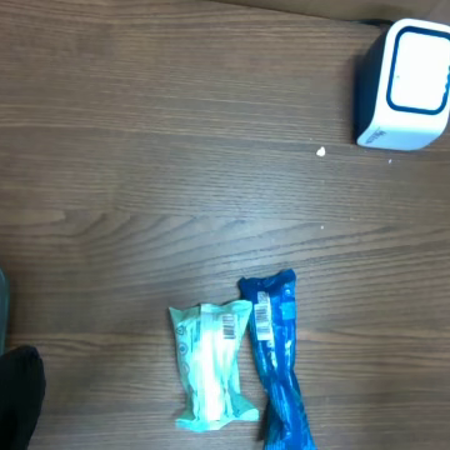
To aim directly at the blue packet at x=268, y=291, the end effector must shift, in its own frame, down.
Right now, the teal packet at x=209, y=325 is 31 centimeters from the gripper tips.
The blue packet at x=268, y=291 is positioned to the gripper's right.
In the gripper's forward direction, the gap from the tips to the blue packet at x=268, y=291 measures 28 centimeters.
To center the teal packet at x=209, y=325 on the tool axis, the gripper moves 4 centimeters left and 19 centimeters down.
